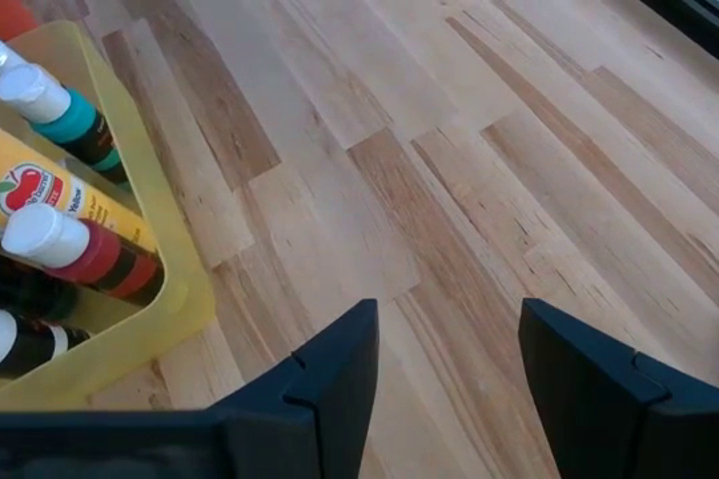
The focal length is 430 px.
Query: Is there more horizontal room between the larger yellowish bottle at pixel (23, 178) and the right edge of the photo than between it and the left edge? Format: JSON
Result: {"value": "yes"}
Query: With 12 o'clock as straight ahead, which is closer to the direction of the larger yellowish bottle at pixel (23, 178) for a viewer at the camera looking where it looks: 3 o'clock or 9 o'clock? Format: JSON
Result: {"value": "9 o'clock"}
